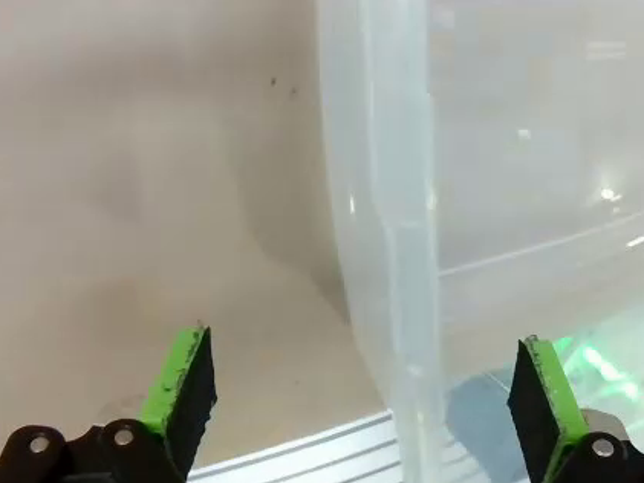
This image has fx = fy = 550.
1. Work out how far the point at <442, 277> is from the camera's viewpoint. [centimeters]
about 24.1 centimeters
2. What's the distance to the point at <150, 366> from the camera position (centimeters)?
about 20.7 centimeters
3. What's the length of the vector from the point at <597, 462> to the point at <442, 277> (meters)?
about 0.153 meters
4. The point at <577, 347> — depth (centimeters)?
about 29.6 centimeters
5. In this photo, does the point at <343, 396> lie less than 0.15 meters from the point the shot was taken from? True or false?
false
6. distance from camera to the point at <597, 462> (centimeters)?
about 9.1 centimeters
